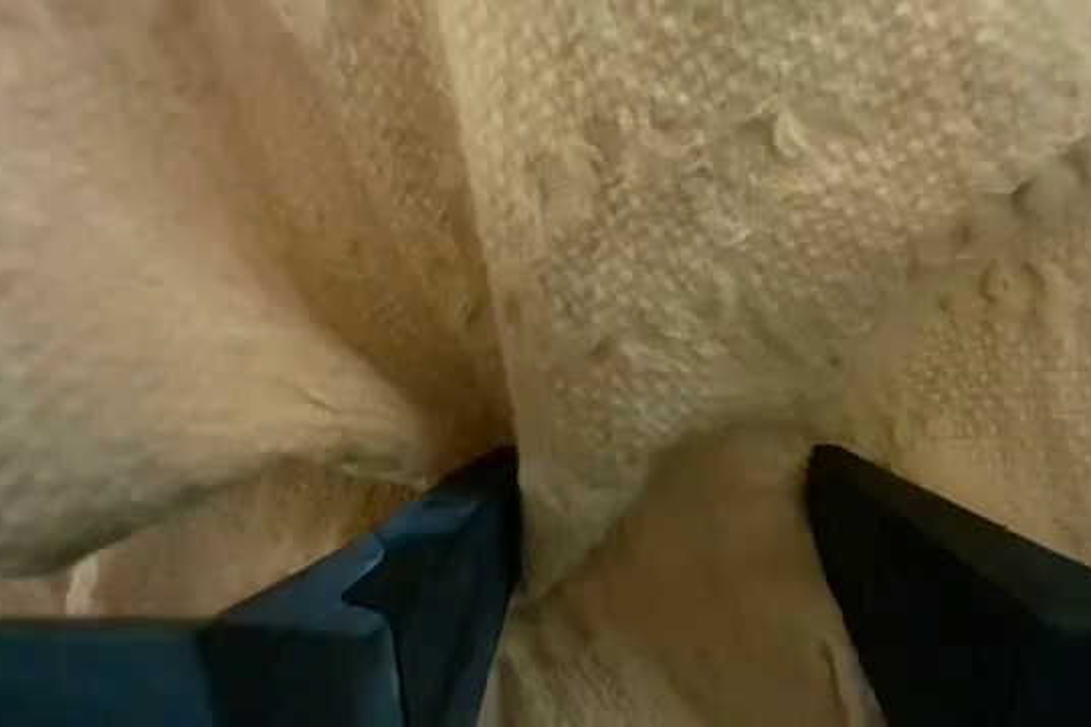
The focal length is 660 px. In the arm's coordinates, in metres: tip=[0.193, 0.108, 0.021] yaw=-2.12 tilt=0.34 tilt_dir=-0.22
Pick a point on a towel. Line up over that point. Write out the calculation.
Towel: at (647, 404)
Going straight down, the gripper lands at: (678, 475)
Error right in the picture ~ -0.003 m
Error up in the picture ~ 0.013 m
Picture right, in the arm's axes = (cos(yaw), sin(yaw)) = (cos(-2.12), sin(-2.12)) = (-0.522, -0.853)
Picture up, in the arm's axes = (-sin(yaw), cos(yaw)) = (0.853, -0.522)
Move = error right * picture right + error up * picture up = -0.003 * (-0.522, -0.853) + 0.013 * (0.853, -0.522) = (0.013, -0.004) m
New position = tip + move = (0.193, 0.108) + (0.013, -0.004) = (0.206, 0.104) m
Distance to move = sqrt(0.013**2 + (-0.004)**2) = 0.014 m
Lined up to begin with (within 0.02 m)? 0.014 < 0.02, so yes
